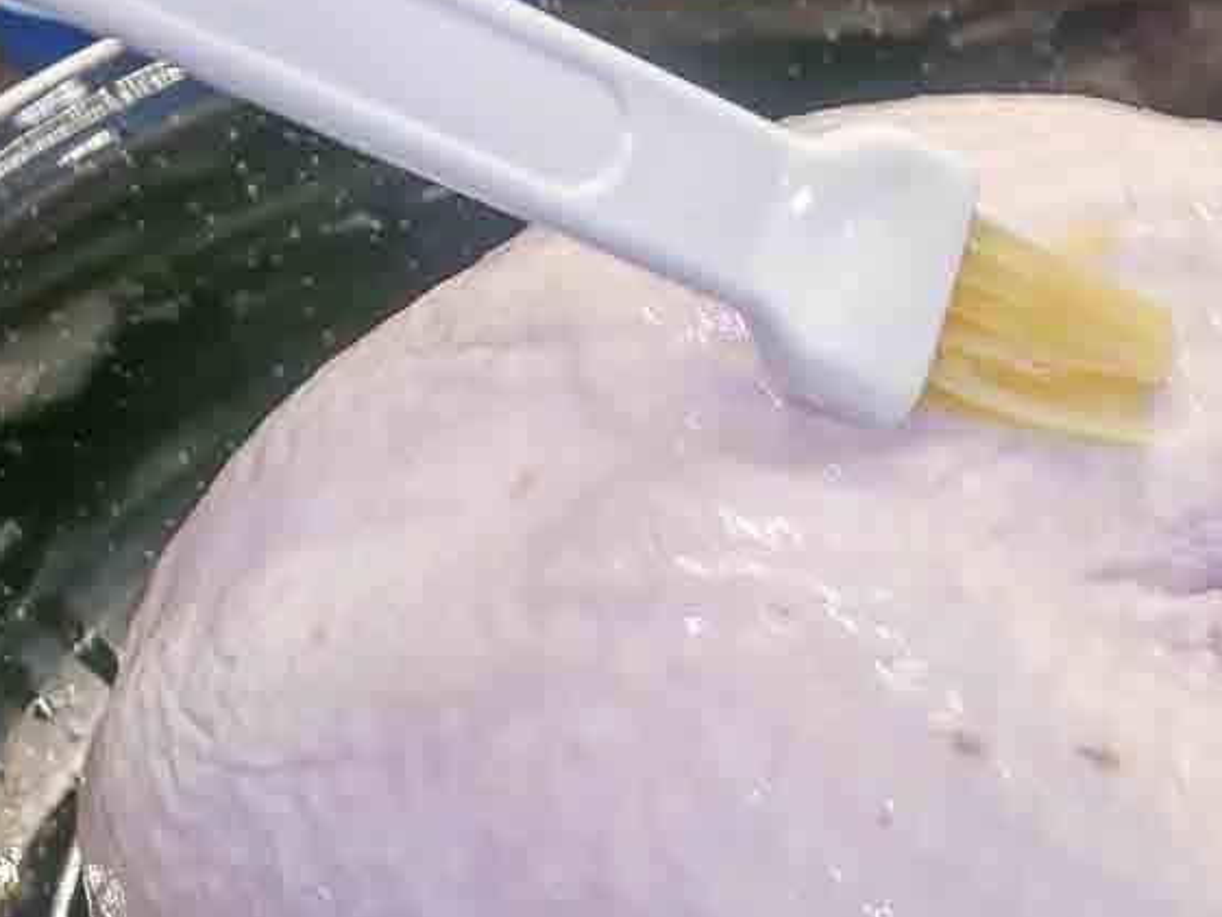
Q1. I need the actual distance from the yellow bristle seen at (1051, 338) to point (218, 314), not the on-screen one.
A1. 22.0 cm

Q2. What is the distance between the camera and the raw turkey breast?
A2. 41.3 cm

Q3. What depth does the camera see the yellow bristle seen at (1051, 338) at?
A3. 43.4 cm

